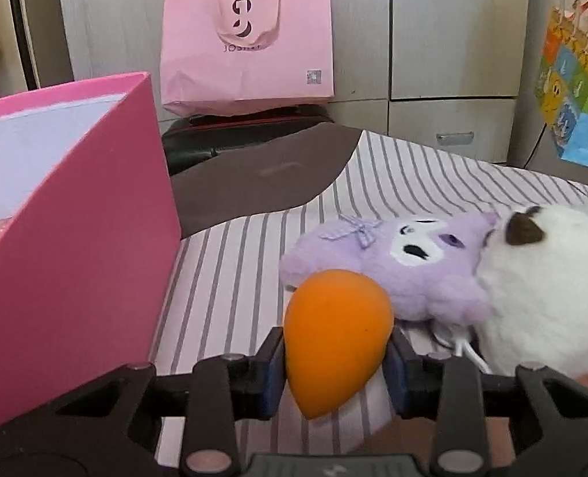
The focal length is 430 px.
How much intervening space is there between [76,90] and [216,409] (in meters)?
0.21

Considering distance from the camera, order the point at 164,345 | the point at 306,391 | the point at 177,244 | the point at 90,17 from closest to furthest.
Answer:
the point at 306,391
the point at 164,345
the point at 177,244
the point at 90,17

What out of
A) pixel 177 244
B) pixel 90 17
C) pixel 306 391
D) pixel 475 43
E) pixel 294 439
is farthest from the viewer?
pixel 475 43

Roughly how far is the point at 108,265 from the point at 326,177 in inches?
9.43

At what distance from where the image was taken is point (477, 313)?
163mm

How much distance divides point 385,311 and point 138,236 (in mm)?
124

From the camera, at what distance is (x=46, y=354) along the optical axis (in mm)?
111

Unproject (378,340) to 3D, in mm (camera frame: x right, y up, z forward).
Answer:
(27, -33, 134)

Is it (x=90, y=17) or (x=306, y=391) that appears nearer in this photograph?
(x=306, y=391)

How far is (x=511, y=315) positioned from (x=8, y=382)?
175 millimetres

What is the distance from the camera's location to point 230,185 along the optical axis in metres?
0.36

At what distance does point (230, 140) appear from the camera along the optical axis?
2.434ft

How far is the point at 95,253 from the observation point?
15.1cm

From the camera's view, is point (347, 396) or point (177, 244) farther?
point (177, 244)

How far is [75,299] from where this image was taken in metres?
0.13

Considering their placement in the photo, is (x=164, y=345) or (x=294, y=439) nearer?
(x=294, y=439)

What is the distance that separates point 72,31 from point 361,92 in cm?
66.1

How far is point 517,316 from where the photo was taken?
0.501 ft

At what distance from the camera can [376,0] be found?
2.570ft

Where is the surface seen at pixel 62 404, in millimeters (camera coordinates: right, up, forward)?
(-49, -34, 75)

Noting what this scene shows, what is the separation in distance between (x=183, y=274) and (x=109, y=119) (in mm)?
111

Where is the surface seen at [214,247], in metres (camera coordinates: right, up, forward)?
(-0.050, -0.006, 0.267)

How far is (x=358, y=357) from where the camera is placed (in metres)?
0.13
